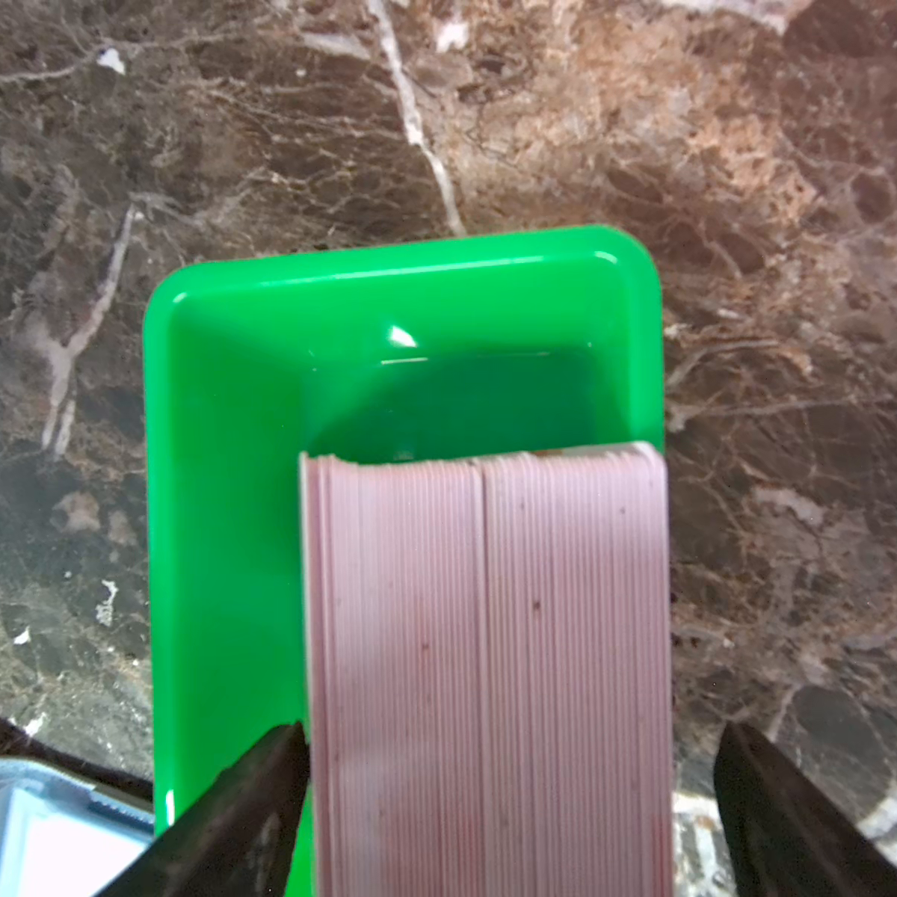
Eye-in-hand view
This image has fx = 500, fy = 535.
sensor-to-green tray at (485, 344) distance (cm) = 12
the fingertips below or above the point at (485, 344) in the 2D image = below
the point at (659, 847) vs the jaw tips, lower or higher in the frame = lower
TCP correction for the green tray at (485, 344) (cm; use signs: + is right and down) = (-1, -6)
